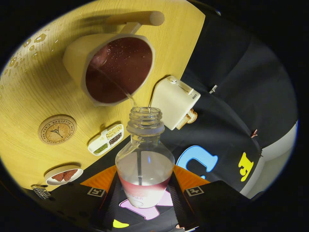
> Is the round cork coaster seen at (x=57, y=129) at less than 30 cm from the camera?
yes
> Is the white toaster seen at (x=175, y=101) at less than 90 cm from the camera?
yes
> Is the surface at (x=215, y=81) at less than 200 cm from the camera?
yes
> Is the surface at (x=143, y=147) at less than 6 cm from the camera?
no
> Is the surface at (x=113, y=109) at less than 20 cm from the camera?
no
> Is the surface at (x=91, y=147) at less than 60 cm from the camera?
yes
